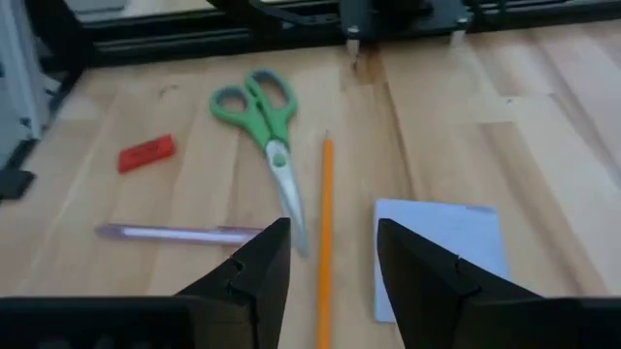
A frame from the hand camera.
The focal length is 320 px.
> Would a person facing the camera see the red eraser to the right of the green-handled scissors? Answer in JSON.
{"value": "yes"}
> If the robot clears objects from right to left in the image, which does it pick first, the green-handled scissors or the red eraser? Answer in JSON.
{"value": "the green-handled scissors"}
